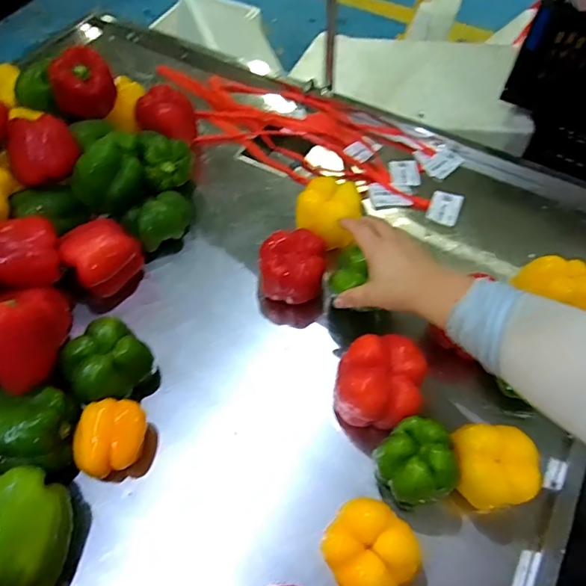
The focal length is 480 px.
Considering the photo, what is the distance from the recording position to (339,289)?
0.57 metres

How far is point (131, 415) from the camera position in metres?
0.51

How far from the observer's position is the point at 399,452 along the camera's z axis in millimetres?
459

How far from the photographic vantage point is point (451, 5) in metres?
1.53

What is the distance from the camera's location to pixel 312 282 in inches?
23.56

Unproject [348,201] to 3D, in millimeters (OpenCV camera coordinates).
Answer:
(75, -123, 645)

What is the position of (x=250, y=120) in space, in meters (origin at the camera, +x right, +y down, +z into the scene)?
(-0.073, -0.292, 0.812)

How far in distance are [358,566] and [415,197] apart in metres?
0.50

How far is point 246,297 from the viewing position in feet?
2.18

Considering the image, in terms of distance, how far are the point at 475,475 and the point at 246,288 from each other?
36.5 cm

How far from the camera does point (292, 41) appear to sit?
2.50 metres

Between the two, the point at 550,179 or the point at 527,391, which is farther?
the point at 550,179

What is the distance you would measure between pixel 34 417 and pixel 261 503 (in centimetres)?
32.2

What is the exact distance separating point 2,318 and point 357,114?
0.63 metres

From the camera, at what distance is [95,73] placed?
26.66 inches

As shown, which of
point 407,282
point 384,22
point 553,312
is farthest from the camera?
point 384,22

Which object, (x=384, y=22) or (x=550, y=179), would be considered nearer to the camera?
(x=550, y=179)

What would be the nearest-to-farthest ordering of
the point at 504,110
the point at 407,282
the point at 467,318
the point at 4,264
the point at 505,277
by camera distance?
the point at 467,318 < the point at 407,282 < the point at 4,264 < the point at 505,277 < the point at 504,110

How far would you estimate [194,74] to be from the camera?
90.7 centimetres

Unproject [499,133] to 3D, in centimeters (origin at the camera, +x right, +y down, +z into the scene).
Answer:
(49.4, -38.1, 114.4)

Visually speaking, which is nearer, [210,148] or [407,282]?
[407,282]

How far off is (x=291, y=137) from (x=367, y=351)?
0.46m

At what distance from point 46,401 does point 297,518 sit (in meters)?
0.37
